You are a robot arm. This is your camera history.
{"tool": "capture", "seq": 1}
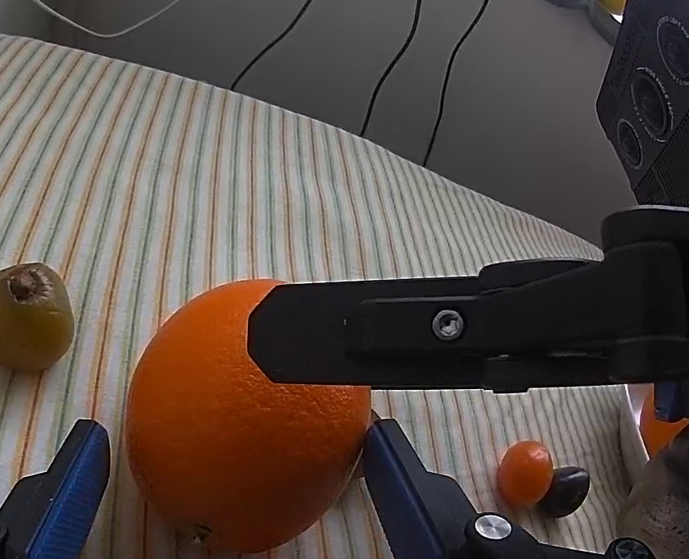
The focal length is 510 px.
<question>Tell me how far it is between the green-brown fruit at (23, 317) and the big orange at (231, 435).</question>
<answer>0.078 m</answer>
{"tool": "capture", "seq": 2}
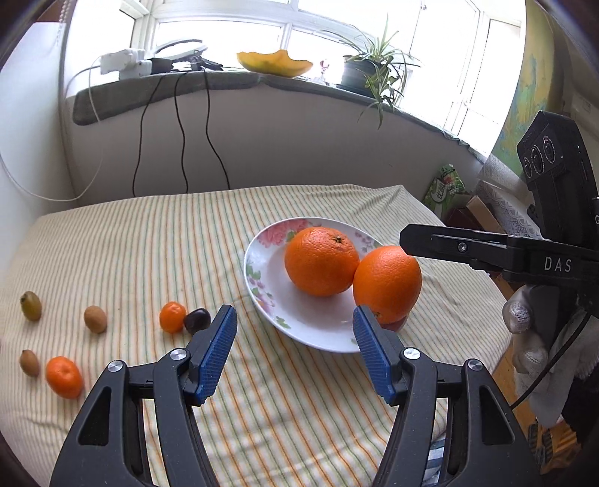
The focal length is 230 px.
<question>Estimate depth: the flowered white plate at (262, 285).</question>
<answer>0.213 m</answer>
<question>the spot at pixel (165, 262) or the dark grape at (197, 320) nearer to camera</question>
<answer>the dark grape at (197, 320)</answer>
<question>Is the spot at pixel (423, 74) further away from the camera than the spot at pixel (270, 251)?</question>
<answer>yes</answer>
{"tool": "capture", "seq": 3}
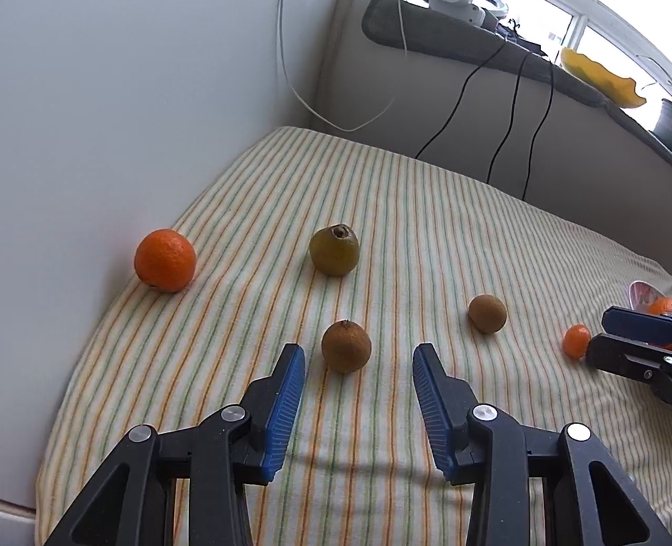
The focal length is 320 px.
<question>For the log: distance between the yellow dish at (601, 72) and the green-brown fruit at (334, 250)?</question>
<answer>0.582 m</answer>
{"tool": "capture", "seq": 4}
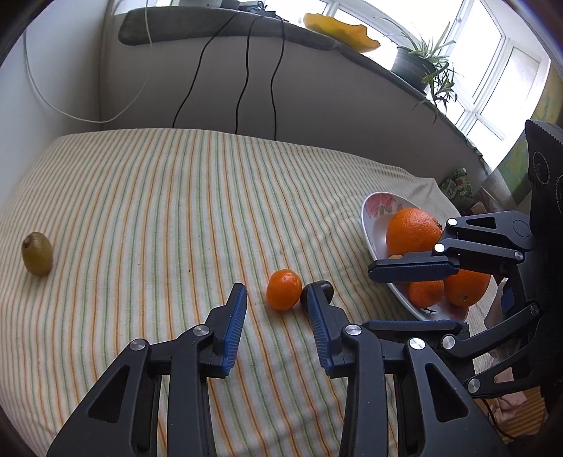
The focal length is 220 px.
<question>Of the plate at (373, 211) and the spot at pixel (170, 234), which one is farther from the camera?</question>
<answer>the plate at (373, 211)</answer>
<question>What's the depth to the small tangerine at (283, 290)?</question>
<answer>0.138 m</answer>
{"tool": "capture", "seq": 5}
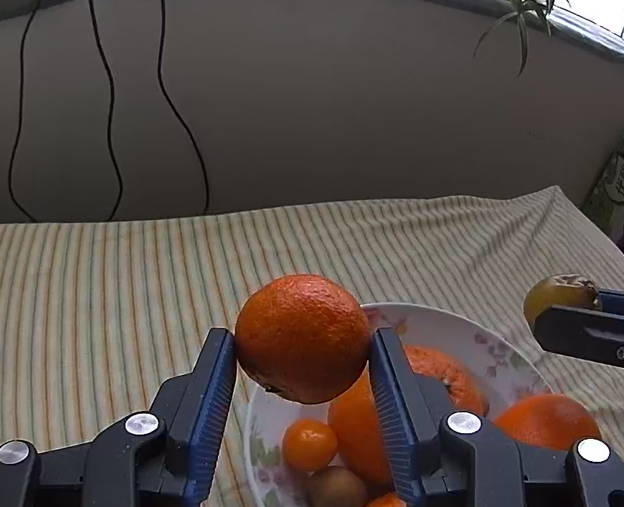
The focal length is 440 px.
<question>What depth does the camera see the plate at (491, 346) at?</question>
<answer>0.255 m</answer>
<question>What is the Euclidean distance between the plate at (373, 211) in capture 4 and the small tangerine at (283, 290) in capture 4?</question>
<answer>0.145 m</answer>
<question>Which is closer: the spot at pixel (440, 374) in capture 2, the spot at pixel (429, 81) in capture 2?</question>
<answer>the spot at pixel (440, 374) in capture 2</answer>
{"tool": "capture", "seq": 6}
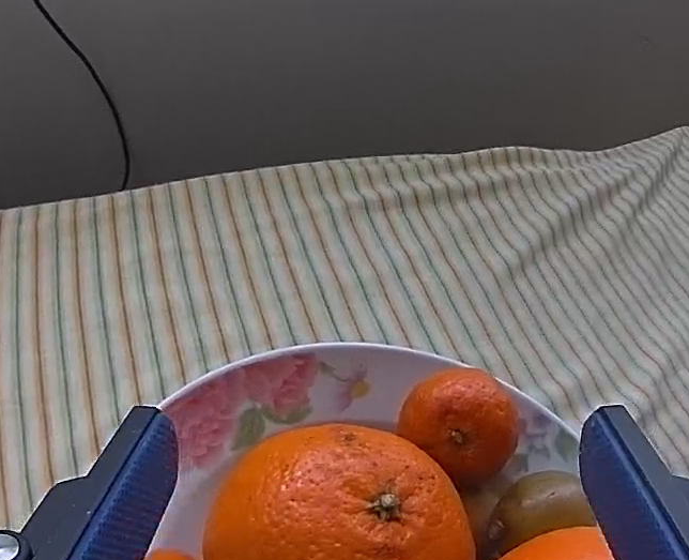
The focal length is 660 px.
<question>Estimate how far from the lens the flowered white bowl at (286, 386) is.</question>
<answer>0.227 m</answer>
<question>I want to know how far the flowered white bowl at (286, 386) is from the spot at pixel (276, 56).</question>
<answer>0.319 m</answer>
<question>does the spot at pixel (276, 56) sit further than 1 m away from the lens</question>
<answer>no</answer>
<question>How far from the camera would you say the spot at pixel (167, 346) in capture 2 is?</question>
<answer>0.166 m</answer>
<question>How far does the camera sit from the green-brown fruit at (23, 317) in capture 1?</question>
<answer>0.121 m</answer>
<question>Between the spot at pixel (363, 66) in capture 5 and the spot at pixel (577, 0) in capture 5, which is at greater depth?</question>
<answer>the spot at pixel (577, 0) in capture 5</answer>
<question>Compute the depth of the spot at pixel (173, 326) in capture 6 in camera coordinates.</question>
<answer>0.269 m</answer>
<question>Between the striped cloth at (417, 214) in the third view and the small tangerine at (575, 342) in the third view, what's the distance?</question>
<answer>0.176 m</answer>
